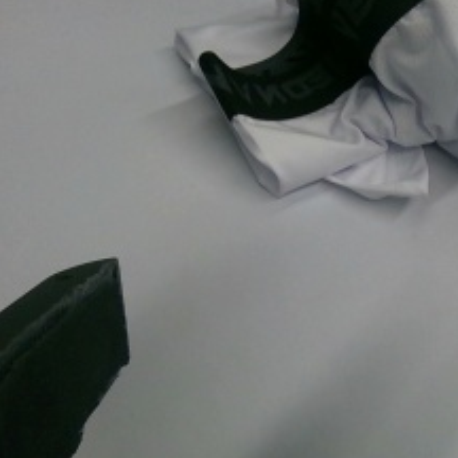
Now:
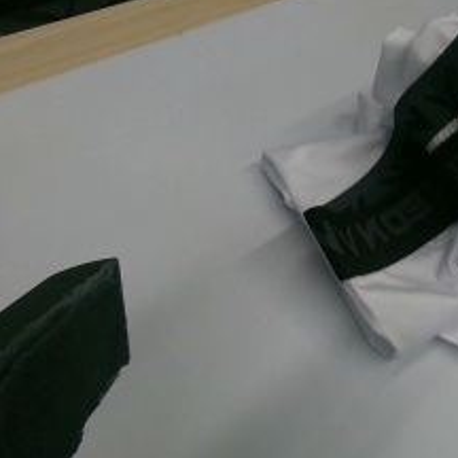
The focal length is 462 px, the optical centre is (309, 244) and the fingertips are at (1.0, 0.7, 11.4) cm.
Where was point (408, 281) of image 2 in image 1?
[301, 131]
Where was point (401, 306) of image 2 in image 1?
[287, 141]
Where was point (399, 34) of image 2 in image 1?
out of view
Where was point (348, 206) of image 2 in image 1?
[252, 74]
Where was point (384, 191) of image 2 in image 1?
[290, 67]
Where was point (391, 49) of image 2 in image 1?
out of view
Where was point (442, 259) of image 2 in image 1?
[336, 117]
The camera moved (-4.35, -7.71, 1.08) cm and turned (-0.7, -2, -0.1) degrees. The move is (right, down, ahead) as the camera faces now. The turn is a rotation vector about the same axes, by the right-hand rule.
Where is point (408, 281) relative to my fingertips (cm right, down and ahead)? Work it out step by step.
Match in image 1: (301, 131)
Lens distortion: small
Without the rotation = (301, 131) rotated by (0.7, 2, 0.1) degrees = (317, 125)
Parallax in y = 125 - 281 = -156 px
Pixels from centre = 125 - 244 = -119 px
Depth = (focal length * move down - pixels from centre * move ahead) / parallax = (462 * (-7.71) - (-119) * 1.08) / (-156) = (-3562.02 - (-128.52)) / (-156) = -3433.5 / (-156) = 22.0 cm
Right of the camera = (x - centre x) * depth / focal length = (408 - 309) * 22.0 / 462 = 4.7 cm
Down from the camera = (y - centre y) * depth / focal length = (281 - 244) * 22.0 / 462 = 1.8 cm
From the fingertips = (right, down, depth) - fingertips = (4.7, 1.8, 22.0) - (1.0, 0.7, 11.4) = (3.7, 1.1, 10.6) cm
Between the fingers? no
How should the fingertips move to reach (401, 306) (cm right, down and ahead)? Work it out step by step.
Match in image 1: (287, 141)
Lens distortion: small
Without the rotation = (287, 141) rotated by (0.7, 2, 0.1) degrees = (303, 135)
Parallax in y = 135 - 306 = -171 px
Pixels from centre = 135 - 244 = -109 px
Depth = (focal length * move down - pixels from centre * move ahead) / parallax = (462 * (-7.71) - (-109) * 1.08) / (-171) = (-3562.02 - (-117.72)) / (-171) = -3444.3 / (-171) = 20.1 cm
Right of the camera = (x - centre x) * depth / focal length = (401 - 309) * 20.1 / 462 = 4.0 cm
Down from the camera = (y - centre y) * depth / focal length = (306 - 244) * 20.1 / 462 = 2.7 cm
From the fingertips = (right, down, depth) - fingertips = (4.0, 2.7, 20.1) - (1.0, 0.7, 11.4) = (3.0, 2.0, 8.7) cm
Between the fingers? no
